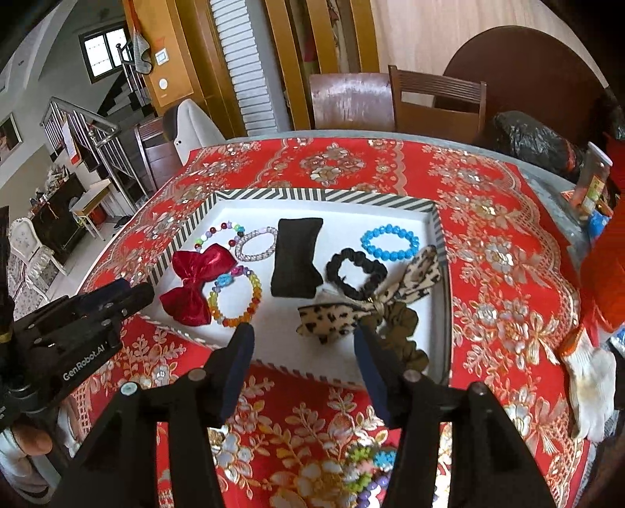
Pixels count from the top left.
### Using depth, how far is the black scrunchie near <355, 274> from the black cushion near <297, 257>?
Just about 2.6 inches.

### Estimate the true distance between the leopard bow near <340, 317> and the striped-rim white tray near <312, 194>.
Looks like 7.2 inches.

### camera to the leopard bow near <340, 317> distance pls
Somewhere near 7.8 inches.

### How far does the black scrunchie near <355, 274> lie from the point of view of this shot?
I'd estimate 10.0 inches.

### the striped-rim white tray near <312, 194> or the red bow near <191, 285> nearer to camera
The red bow is nearer the lens.

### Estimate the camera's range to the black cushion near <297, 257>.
9.7 inches.

